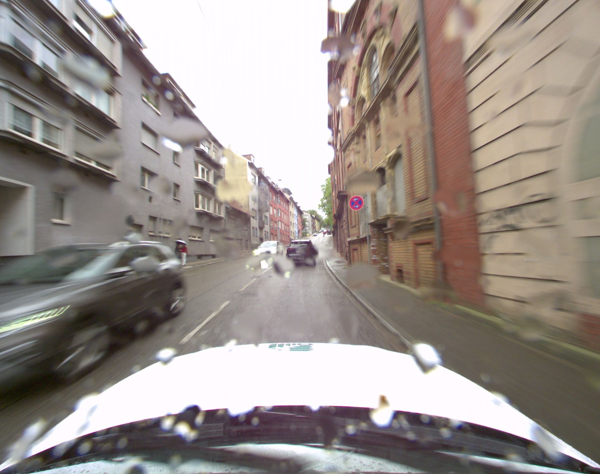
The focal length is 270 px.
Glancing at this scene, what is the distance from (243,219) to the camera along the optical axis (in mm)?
35908

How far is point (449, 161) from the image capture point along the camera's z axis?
19.1ft

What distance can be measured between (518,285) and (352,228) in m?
8.93

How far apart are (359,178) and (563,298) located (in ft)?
29.9

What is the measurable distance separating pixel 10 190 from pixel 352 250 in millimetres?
13624

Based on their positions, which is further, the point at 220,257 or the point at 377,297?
the point at 220,257

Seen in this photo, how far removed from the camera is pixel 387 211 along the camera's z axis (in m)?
9.36

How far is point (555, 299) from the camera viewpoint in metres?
3.77

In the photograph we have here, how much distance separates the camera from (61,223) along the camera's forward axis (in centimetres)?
1067

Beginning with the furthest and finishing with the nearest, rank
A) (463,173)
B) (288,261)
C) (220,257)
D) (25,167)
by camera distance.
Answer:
(220,257) → (288,261) → (25,167) → (463,173)

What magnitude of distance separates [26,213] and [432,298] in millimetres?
13050

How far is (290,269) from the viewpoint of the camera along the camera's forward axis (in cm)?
1539

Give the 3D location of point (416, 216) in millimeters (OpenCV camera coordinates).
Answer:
(2990, -506, 7171)

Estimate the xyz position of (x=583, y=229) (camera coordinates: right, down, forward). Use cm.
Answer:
(337, -9, 342)

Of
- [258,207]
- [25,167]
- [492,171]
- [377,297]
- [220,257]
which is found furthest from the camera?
[258,207]

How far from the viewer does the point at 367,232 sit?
11772 millimetres

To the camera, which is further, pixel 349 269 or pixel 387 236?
pixel 349 269

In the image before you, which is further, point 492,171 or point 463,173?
point 463,173

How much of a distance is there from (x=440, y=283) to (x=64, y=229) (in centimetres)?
1331

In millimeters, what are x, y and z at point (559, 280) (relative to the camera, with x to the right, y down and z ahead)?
(3376, 561, 3726)

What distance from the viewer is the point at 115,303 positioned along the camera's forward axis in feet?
11.9

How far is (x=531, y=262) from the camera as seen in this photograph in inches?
162

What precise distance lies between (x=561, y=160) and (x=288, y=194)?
75869mm
